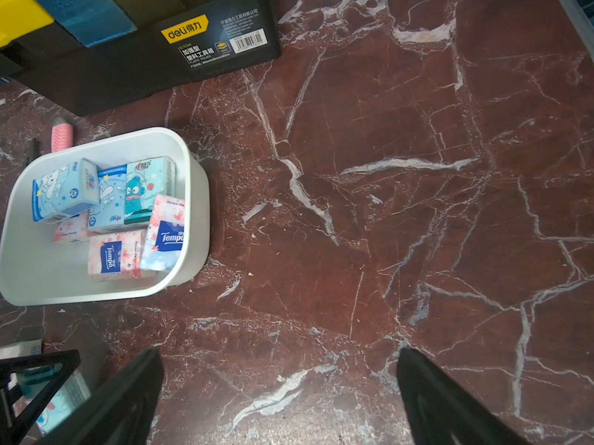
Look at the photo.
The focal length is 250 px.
Check which of the surface at x=50, y=85 and the surface at x=562, y=113 is farther from the camera. Answer: the surface at x=50, y=85
Estimate the real-world distance between the surface at x=532, y=172 and the pink pack at x=114, y=257. Answer: around 43.7 cm
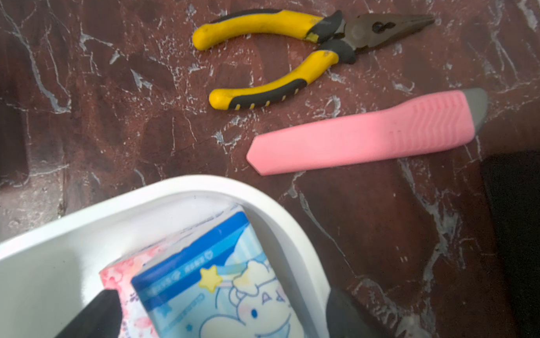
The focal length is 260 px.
Check which of the long pink bar at x=366, y=132 and the surface at x=154, y=279 is farther from the camera. Answer: the long pink bar at x=366, y=132
Estimate the real-world distance between the light blue cartoon pack at x=232, y=303 and the long pink bar at x=366, y=132. Answer: around 12.3 cm
